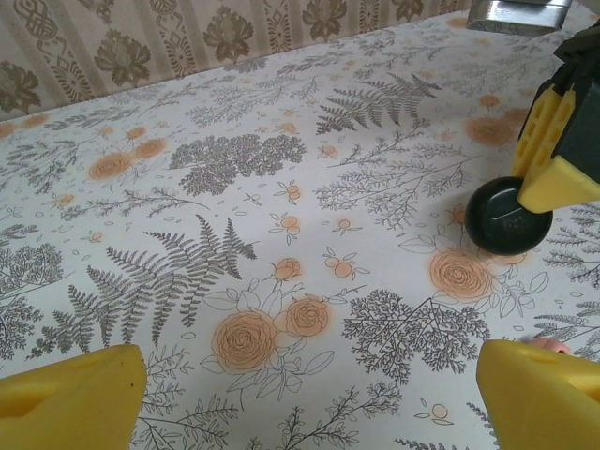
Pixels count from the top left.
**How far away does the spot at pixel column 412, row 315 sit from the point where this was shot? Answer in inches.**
8.9

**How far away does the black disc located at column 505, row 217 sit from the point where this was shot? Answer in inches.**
8.7

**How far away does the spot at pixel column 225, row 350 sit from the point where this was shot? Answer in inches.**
8.7

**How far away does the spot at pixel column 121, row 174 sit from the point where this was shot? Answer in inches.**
13.6

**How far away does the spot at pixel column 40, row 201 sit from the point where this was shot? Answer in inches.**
13.0

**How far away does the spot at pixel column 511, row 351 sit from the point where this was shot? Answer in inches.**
3.1

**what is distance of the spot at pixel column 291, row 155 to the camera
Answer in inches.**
13.6

